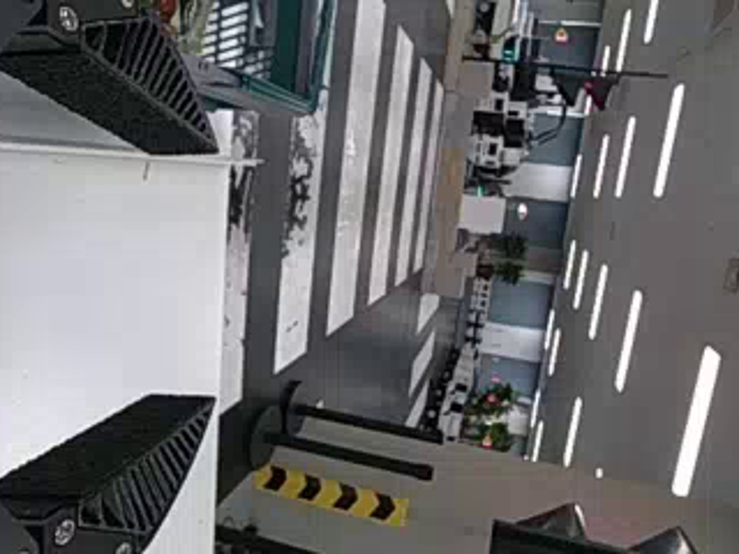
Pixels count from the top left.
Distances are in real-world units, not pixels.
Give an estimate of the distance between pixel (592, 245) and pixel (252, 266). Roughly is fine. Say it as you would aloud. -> twenty-nine feet
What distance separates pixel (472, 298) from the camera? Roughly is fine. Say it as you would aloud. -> forty-three feet
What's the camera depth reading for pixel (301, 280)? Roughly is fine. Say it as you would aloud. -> nine feet
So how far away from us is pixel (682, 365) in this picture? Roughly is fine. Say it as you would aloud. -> fourteen feet
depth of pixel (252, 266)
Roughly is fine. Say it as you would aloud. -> seven feet
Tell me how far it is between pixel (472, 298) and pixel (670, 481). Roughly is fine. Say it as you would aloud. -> thirty feet
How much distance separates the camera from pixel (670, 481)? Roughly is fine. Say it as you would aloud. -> thirteen feet
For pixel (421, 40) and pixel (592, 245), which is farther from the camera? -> pixel (592, 245)
